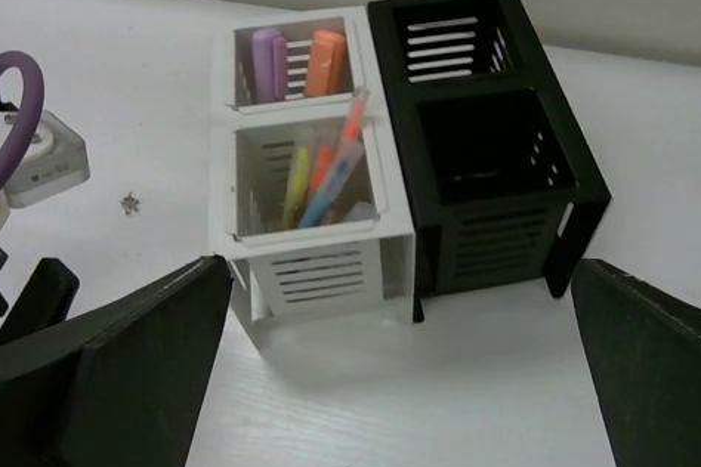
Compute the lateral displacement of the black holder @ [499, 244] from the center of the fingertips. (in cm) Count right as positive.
6.0
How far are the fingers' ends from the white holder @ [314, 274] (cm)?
20.1
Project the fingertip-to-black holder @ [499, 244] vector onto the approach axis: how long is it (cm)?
12.2
